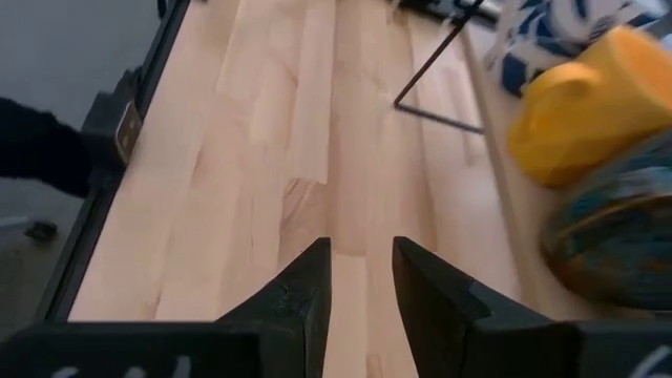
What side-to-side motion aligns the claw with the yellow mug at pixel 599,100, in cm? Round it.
16 centimetres right to line up with the yellow mug at pixel 599,100.
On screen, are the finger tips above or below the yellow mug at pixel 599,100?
In the photo, the finger tips are below the yellow mug at pixel 599,100.
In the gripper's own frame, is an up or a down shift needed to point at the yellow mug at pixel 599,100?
In gripper coordinates, the vertical direction toward the yellow mug at pixel 599,100 is up.
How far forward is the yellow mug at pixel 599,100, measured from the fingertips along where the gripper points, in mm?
The yellow mug at pixel 599,100: 130 millimetres.
